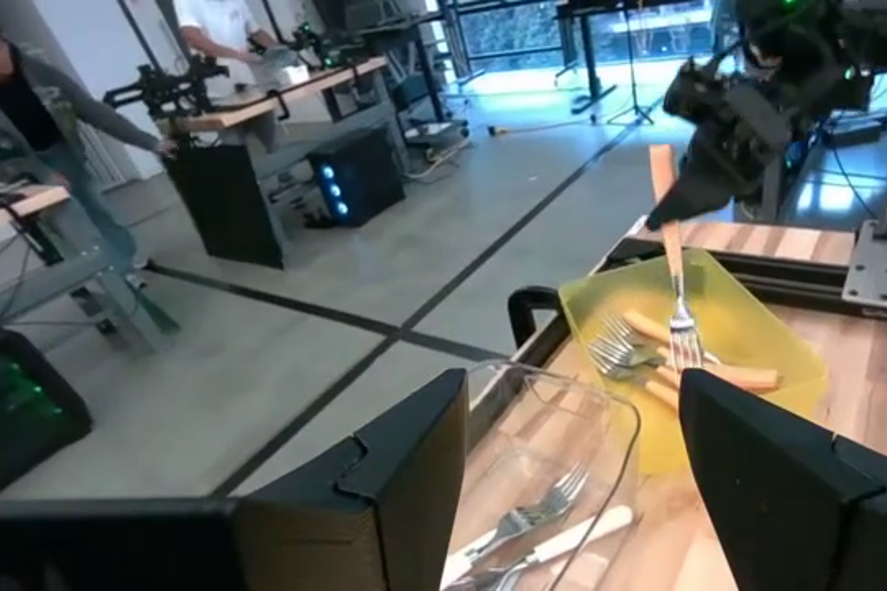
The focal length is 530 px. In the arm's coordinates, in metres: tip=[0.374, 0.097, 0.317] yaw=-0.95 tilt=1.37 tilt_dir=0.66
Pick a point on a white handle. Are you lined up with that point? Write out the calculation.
White handle: at (615, 519)
Going straight down, the gripper lands: below the image
Offset right in the image ~ 0.008 m
Offset up in the image ~ 0.198 m
Image right, in the arm's axes = (cos(yaw), sin(yaw)) = (cos(-0.95), sin(-0.95)) = (0.582, -0.813)
Image up, in the arm's axes = (-sin(yaw), cos(yaw)) = (0.813, 0.582)
Move = offset right * image right + offset up * image up = 0.008 * (0.582, -0.813) + 0.198 * (0.813, 0.582) = (0.166, 0.109) m
Target = tip + move = (0.374, 0.097) + (0.166, 0.109) = (0.540, 0.206) m
Distance to move = sqrt(0.166**2 + 0.109**2) = 0.199 m
Lined up (within 0.02 m)? 0.199 >= 0.02, so no
